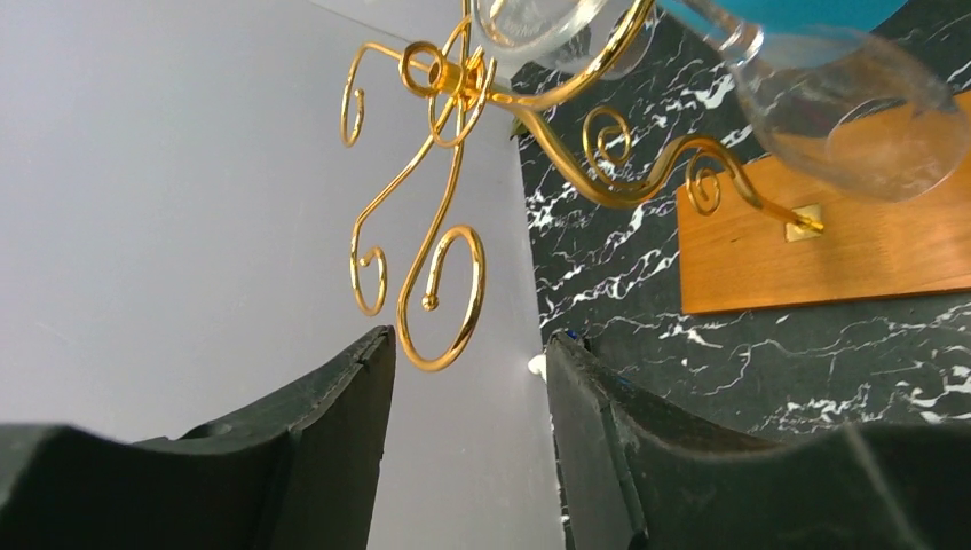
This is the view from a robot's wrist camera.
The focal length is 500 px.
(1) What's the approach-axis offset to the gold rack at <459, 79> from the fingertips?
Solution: 12 cm
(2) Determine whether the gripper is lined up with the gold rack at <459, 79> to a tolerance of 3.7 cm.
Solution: yes
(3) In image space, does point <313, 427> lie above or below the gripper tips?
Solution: below
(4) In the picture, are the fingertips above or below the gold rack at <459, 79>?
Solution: below
